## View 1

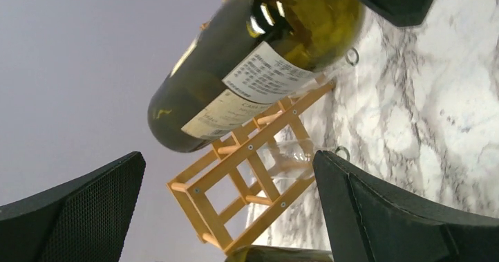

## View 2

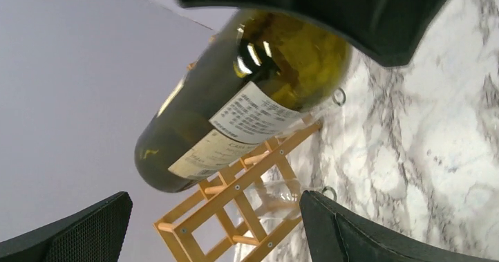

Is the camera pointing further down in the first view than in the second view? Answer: yes
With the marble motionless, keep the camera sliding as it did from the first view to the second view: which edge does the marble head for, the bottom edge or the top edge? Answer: the bottom edge
